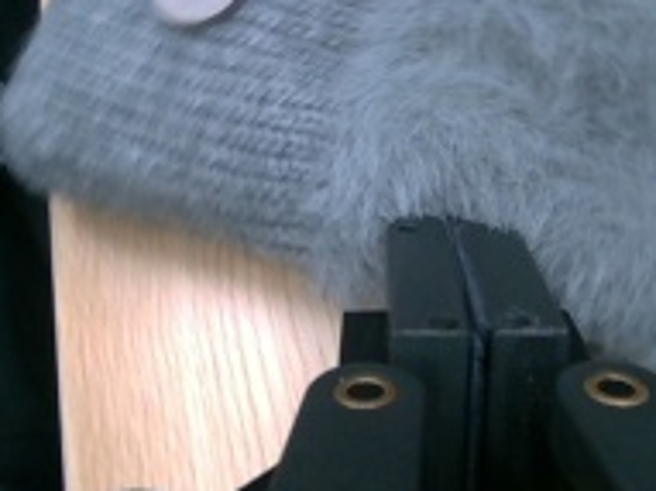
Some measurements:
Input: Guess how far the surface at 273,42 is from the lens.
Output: 11.7 centimeters
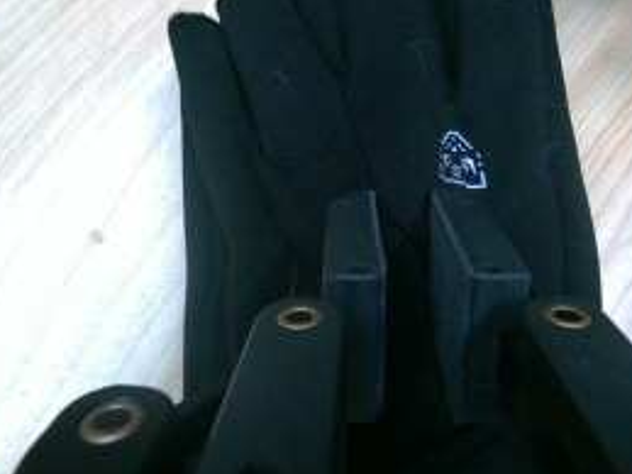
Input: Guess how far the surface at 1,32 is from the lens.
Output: 16.5 centimeters
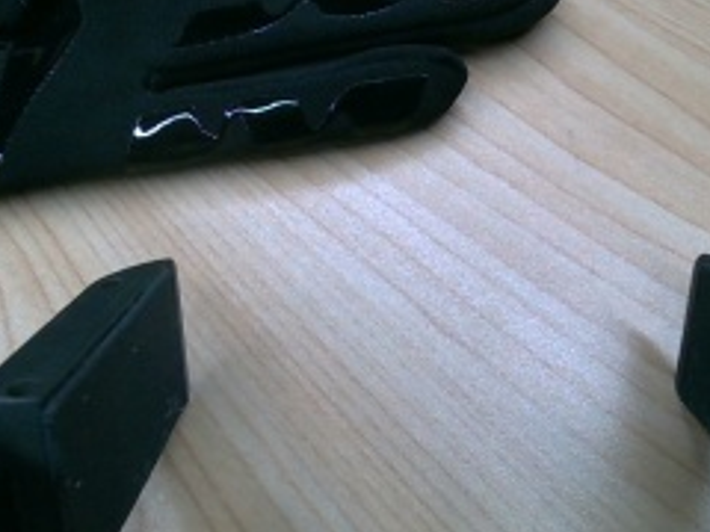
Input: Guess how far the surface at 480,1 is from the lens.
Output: 12.6 centimeters
